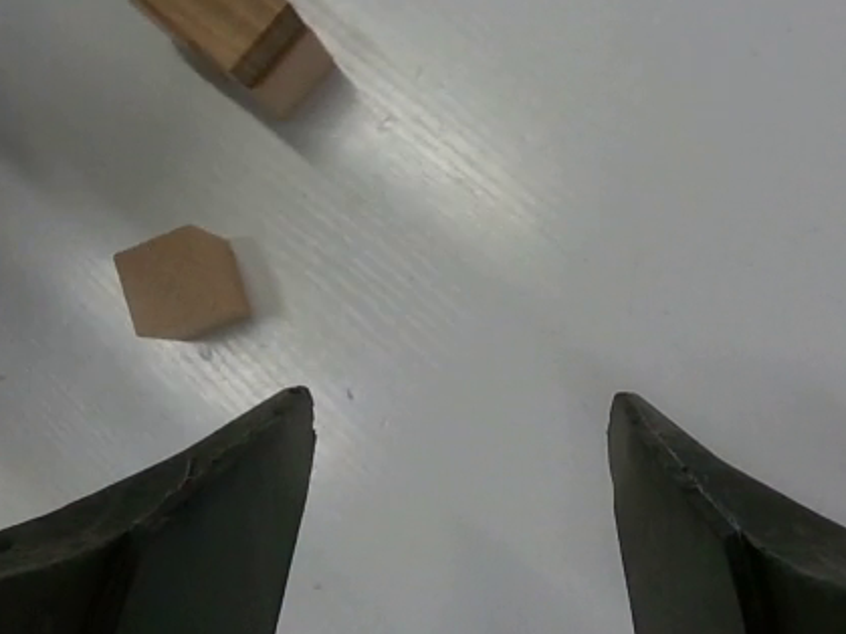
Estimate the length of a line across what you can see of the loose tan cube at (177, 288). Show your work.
True size ≈ 4.3 cm
Edge pixels: (128, 304), (244, 267)
Size in the image = √((244 - 128)² + (304 - 267)²) = 122 px
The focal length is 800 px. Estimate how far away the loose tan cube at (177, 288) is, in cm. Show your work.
Depth = focal length · true size / size in the image = 800 · 4.3 / 122 = 28.2 cm
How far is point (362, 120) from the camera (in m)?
0.293
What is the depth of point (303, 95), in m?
0.292
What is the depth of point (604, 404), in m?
0.274
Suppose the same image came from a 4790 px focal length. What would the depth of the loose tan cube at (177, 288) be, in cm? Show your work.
Depth = focal length · true size / size in the image = 4790 · 4.3 / 122 = 168.8 cm
